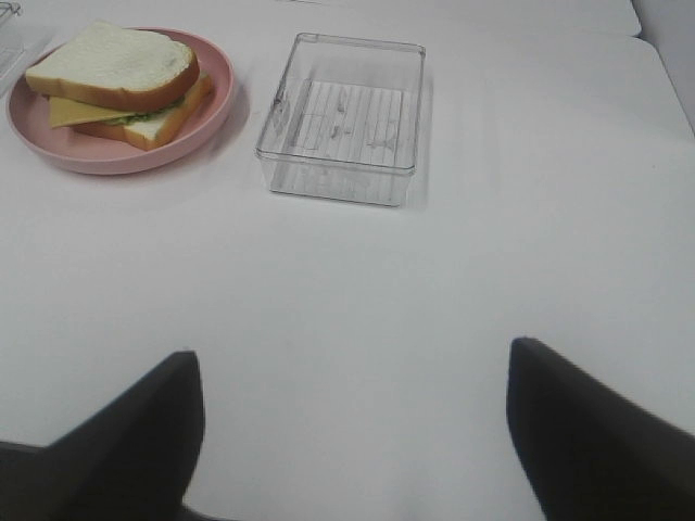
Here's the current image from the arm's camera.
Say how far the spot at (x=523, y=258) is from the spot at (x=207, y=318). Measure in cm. 25.4cm
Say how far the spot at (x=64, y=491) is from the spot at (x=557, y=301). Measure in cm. 40.2cm
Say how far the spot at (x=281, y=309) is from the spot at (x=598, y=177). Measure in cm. 32.2cm
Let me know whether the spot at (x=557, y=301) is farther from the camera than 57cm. No
